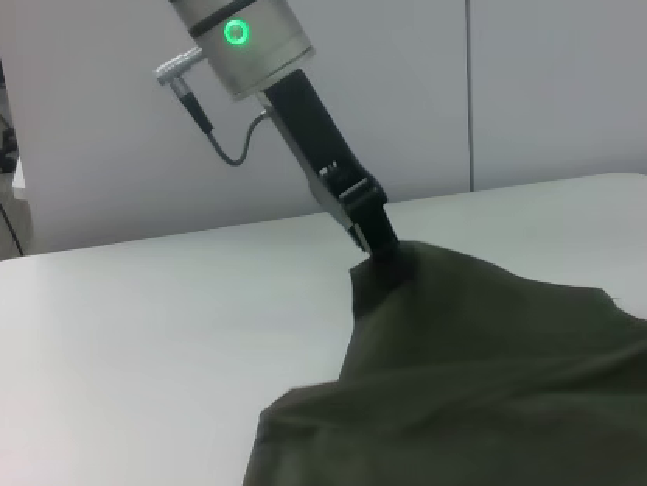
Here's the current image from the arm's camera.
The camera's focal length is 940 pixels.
What's nearer the camera in this picture, the point at x=551, y=165 or the point at x=375, y=313? Use a full sentence.
Between the point at x=551, y=165 and the point at x=375, y=313, the lens is nearest to the point at x=375, y=313.

hey which is further back, the point at x=108, y=426 or the point at x=532, y=284
Use a full sentence.
Comparing the point at x=532, y=284 and the point at x=108, y=426, the more distant object is the point at x=532, y=284.

15 inches — is the point at x=391, y=153 closer than that to the camera? (yes/no)
no

At what distance from the camera does the point at x=542, y=371 appear? [inches] Use a full sentence.
The estimated depth of the point at x=542, y=371 from the camera is 20.9 inches.

How far off is the point at x=143, y=443 from whoever took this picture? [inches] Use a full sentence.
The estimated depth of the point at x=143, y=443 from the camera is 20.2 inches.

